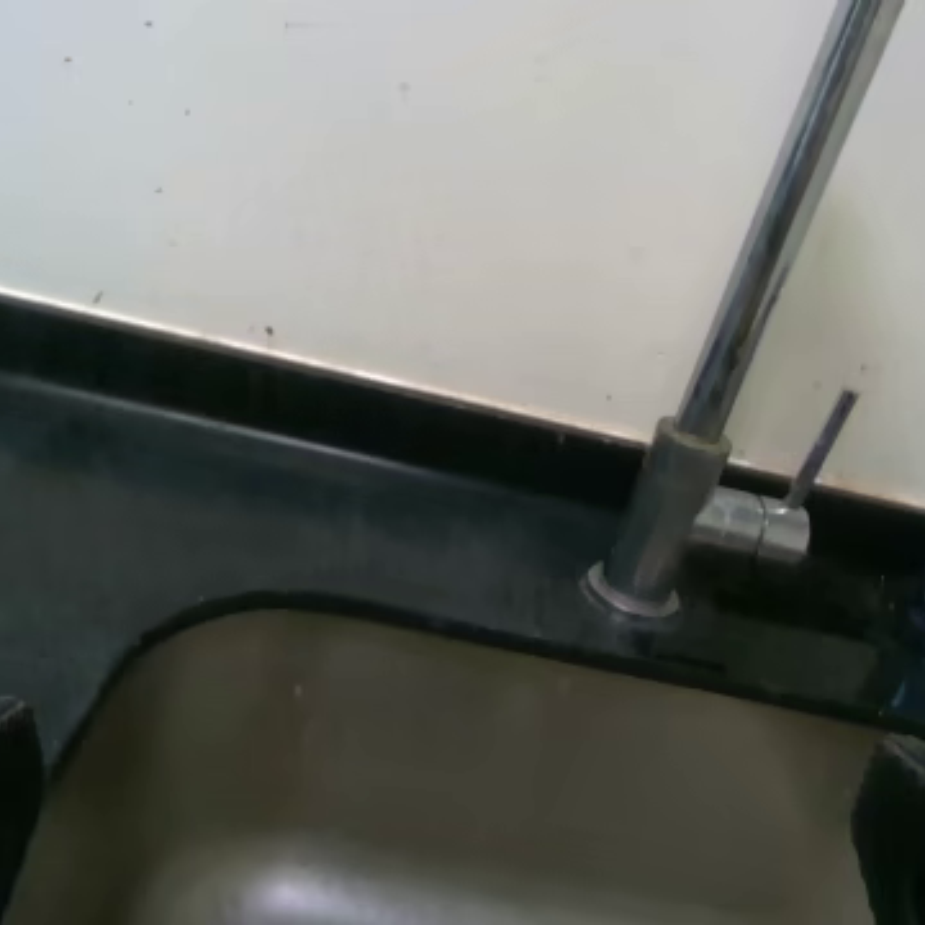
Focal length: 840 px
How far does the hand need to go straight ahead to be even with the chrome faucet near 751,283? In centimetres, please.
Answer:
~30.5 centimetres
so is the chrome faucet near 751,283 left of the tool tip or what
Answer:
No
